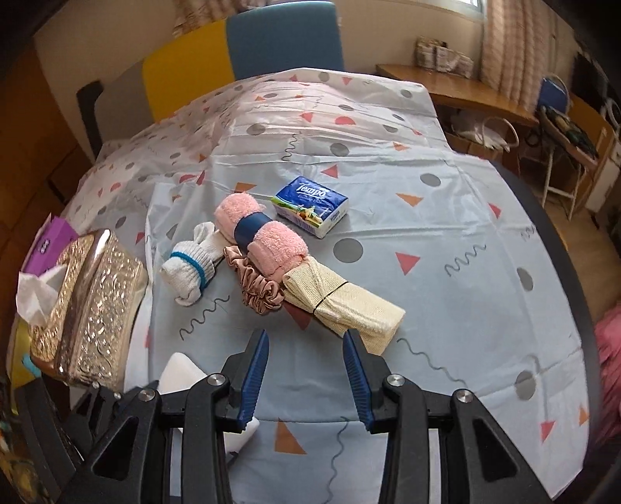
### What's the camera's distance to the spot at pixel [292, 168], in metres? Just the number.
0.32

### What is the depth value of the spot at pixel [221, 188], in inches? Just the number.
12

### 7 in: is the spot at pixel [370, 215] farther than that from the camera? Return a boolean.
true

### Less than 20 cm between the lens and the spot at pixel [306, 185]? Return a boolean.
false

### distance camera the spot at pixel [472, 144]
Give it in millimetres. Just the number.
542

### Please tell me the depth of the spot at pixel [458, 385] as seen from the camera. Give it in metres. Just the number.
0.15

